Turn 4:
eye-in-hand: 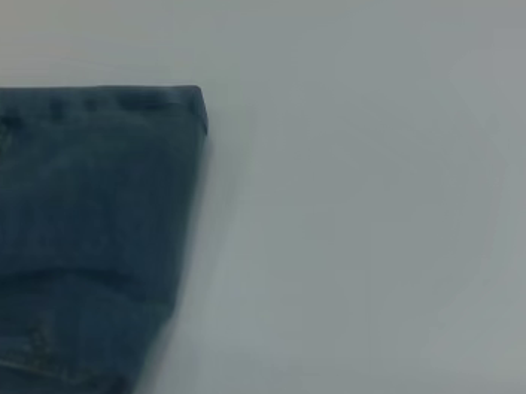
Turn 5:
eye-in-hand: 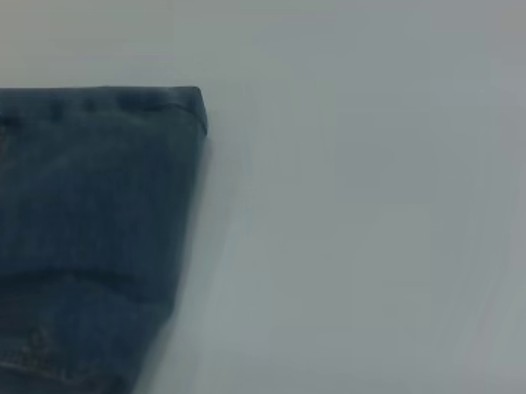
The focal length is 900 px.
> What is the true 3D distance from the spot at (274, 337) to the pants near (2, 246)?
6.6 inches
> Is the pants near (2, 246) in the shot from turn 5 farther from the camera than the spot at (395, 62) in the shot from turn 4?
no
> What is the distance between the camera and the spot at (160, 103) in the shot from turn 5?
24.6 inches
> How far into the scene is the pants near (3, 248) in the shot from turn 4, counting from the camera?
20.4 inches
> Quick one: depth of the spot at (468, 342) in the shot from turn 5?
20.4 inches
